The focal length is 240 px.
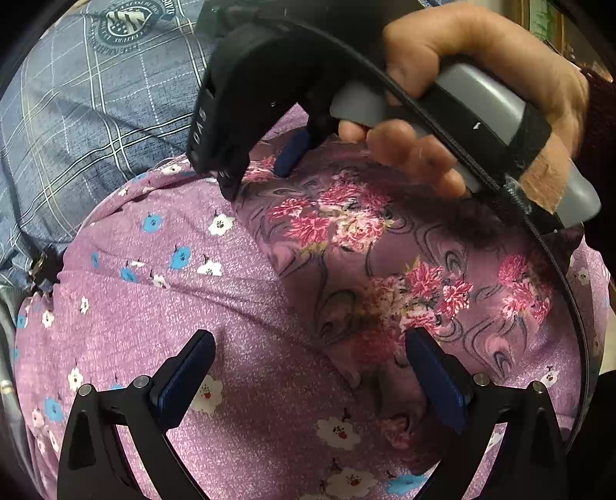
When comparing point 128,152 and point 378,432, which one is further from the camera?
point 128,152

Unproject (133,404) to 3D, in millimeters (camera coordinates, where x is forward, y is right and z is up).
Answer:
(50, -58, -46)

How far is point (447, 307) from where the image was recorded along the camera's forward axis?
0.360ft

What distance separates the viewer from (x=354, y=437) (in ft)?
0.31

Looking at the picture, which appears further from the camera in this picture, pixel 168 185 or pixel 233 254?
pixel 168 185

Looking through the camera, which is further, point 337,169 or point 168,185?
point 168,185

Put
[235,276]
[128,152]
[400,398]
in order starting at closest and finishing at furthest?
1. [400,398]
2. [235,276]
3. [128,152]

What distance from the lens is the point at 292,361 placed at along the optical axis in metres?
0.12

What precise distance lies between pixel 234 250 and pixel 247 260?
16 millimetres

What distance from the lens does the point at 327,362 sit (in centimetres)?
12.1

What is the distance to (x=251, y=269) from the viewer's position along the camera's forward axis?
16.3cm

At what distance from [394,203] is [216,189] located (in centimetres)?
18.4

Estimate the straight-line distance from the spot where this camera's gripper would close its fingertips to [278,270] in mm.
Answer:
35

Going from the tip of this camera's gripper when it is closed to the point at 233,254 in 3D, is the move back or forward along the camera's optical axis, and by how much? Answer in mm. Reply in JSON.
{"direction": "forward", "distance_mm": 43}

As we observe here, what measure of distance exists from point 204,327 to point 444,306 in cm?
14.1

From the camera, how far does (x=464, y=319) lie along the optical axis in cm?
10.5

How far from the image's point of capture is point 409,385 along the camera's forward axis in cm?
9.0

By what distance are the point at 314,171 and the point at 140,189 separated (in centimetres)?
21.7

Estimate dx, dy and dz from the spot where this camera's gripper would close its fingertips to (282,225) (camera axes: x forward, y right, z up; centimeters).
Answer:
(1.0, -1.7, 5.7)

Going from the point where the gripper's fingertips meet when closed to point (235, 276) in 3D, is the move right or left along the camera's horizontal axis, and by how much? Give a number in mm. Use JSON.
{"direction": "left", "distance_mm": 53}

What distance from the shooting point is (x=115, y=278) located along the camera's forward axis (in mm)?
158

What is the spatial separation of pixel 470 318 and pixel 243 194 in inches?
6.78

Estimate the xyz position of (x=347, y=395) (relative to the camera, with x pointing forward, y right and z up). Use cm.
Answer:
(10.9, 1.9, -7.0)

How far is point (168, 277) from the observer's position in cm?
15.4

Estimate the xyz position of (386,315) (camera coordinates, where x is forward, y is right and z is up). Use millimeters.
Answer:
(110, 37, -26)

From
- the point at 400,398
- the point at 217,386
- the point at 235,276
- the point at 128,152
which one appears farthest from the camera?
the point at 128,152

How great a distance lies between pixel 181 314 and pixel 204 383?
49 mm
